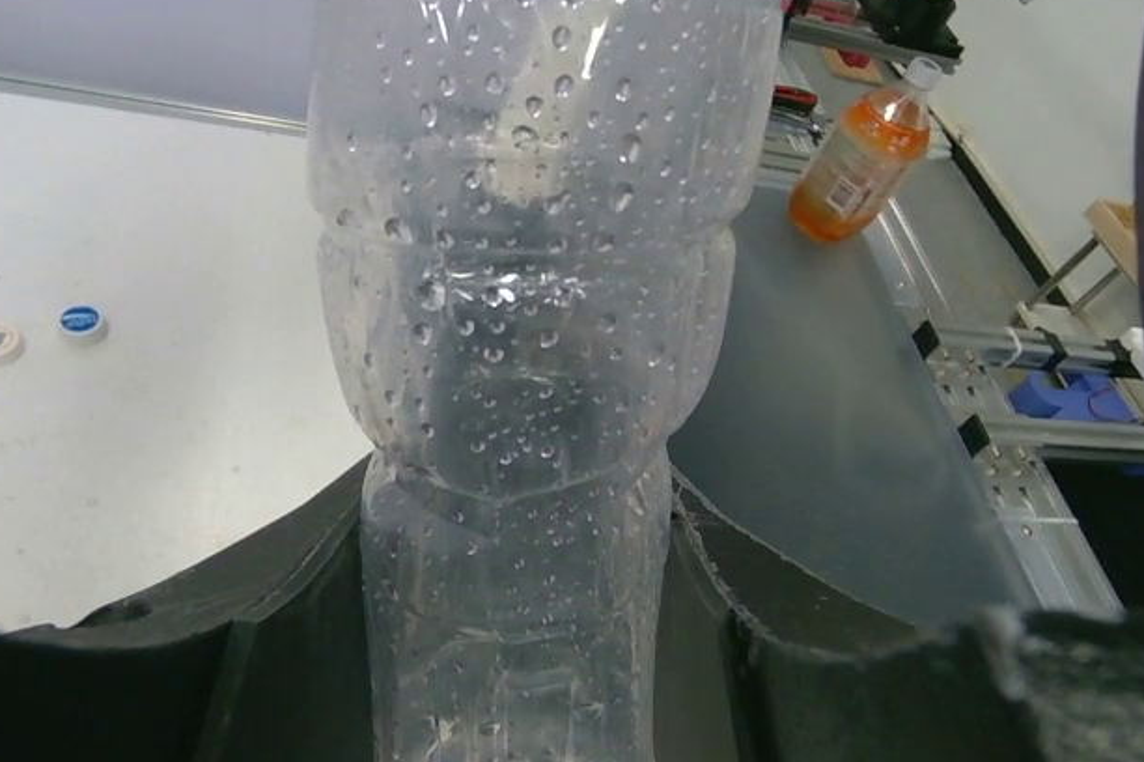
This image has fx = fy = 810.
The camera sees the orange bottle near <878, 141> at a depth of 31 inches.
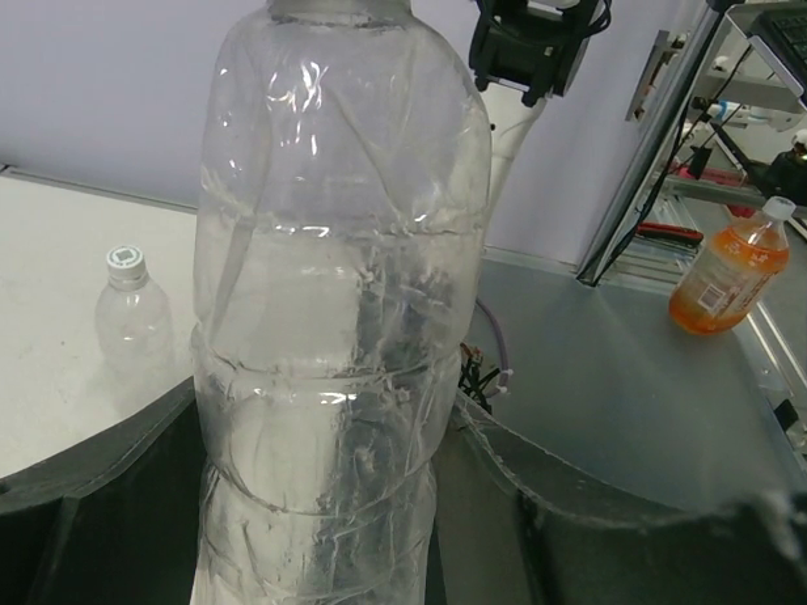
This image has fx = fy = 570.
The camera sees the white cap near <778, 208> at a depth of 28 inches.
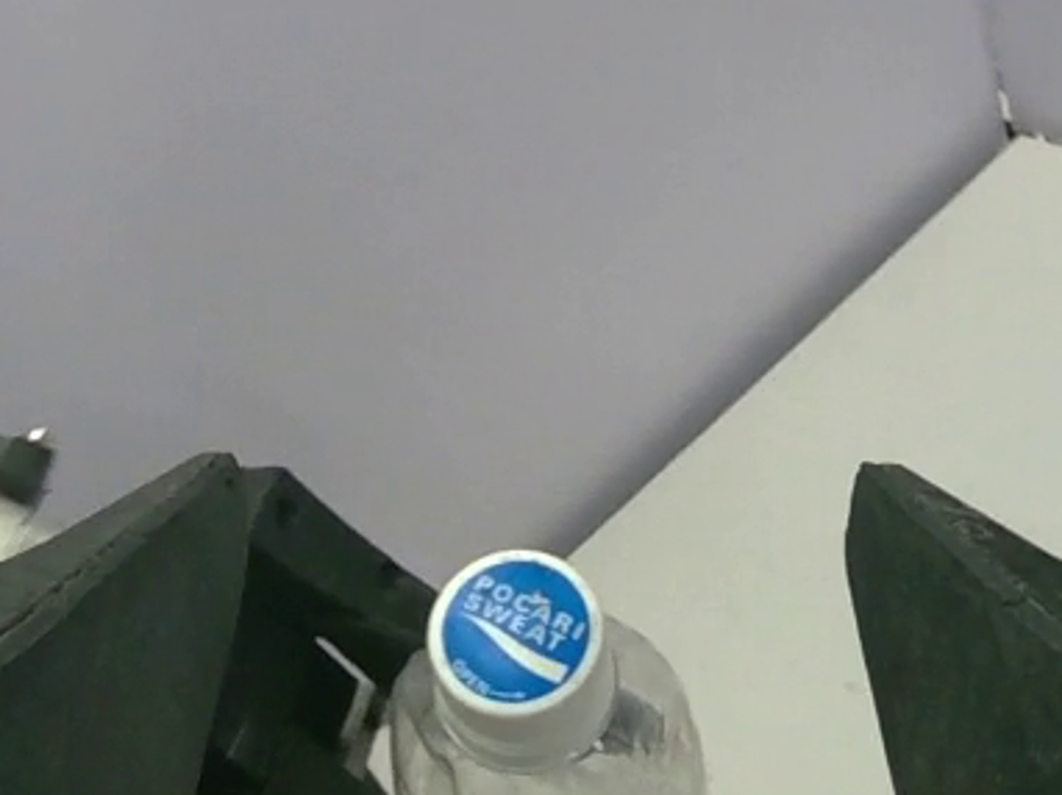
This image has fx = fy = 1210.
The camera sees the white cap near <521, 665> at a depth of 8 inches.
